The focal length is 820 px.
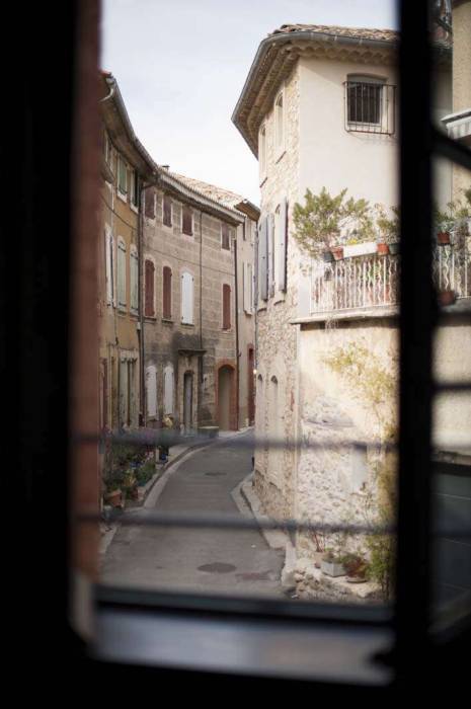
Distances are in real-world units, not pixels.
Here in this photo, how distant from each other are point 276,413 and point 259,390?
2.23 metres

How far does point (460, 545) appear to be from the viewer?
6000 mm

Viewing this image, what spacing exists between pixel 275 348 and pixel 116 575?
4.61 meters

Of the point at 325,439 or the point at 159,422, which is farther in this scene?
the point at 159,422

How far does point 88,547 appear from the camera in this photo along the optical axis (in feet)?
4.13

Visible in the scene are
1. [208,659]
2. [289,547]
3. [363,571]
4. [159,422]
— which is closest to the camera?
[208,659]

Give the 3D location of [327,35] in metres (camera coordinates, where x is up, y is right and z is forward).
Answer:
(4.20, 1.21, 10.74)

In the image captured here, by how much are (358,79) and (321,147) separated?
119 cm

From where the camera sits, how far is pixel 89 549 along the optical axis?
126cm

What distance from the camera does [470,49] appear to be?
9.27 metres

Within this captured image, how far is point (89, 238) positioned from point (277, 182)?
11802mm

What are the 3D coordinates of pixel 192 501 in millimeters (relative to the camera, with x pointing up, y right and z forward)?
(-2297, -663, 12711)

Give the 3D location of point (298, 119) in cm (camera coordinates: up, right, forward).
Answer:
(321, 86, 1112)

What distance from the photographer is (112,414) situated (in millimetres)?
14445

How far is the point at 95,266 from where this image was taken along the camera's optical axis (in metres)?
1.27

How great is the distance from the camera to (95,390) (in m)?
1.29

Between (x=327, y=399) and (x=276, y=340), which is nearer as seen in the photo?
(x=327, y=399)

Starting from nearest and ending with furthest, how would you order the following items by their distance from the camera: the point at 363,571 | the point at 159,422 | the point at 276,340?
the point at 363,571 → the point at 276,340 → the point at 159,422

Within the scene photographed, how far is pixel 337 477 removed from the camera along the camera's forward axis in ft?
28.2

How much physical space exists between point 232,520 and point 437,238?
608 centimetres

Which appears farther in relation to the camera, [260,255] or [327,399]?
[260,255]

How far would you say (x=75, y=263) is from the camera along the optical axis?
1175 millimetres

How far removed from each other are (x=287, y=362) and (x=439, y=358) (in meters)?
4.33
